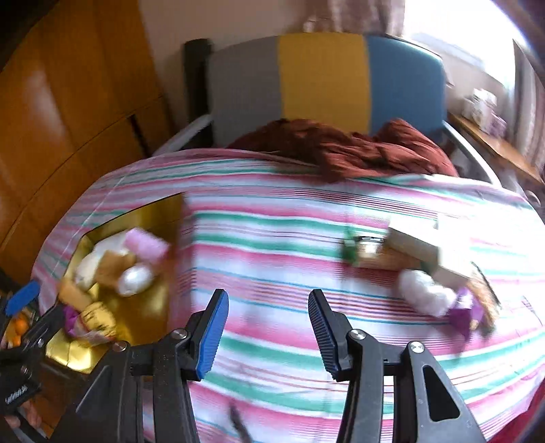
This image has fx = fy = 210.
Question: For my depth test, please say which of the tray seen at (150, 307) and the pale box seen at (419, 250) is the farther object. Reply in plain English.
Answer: The tray is more distant.

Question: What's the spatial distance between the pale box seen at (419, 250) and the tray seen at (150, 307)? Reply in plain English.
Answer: It comes to 14.0 inches.

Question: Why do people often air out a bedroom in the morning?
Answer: Opening a window lets stale, damp air out and fresh air in.

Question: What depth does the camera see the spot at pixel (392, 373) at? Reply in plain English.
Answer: Somewhere near 2.4 inches.

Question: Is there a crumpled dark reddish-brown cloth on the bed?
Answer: Yes, there is.

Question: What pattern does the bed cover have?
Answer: Stripes

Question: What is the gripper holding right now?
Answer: Nothing

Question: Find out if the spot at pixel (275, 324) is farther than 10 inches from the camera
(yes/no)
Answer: No.

